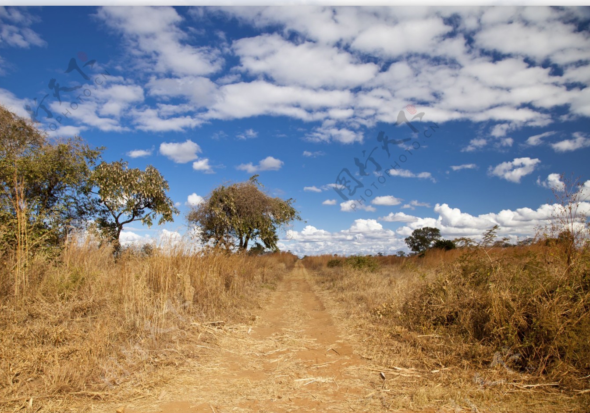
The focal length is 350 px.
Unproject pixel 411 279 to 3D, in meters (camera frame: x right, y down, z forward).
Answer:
(2.88, 1.83, 8.81)

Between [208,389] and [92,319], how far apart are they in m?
2.78

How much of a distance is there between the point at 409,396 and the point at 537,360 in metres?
1.61

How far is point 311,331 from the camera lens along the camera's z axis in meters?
6.20

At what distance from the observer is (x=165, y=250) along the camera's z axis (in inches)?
281

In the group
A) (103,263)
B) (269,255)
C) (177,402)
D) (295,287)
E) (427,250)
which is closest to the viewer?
(177,402)

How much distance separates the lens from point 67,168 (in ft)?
33.8

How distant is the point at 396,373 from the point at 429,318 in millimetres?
1680

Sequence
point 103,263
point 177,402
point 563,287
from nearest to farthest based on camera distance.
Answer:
point 177,402 < point 563,287 < point 103,263

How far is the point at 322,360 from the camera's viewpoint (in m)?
4.55

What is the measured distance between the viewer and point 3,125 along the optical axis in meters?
9.49

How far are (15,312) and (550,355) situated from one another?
6.73m

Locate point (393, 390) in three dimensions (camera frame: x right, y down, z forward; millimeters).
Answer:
(985, 1848, 3506)

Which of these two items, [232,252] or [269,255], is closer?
[232,252]

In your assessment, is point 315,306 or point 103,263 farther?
point 315,306

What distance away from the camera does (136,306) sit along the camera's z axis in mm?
5577

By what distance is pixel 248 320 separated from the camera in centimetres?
681

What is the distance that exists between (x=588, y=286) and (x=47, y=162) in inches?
457

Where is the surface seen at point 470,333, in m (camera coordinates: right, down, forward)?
(2.23, 1.63, 4.54)

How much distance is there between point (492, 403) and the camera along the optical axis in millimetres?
3215

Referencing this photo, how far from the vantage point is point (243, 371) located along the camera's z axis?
4.15 m

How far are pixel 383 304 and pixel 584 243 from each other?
3.37 m

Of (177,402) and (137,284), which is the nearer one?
(177,402)
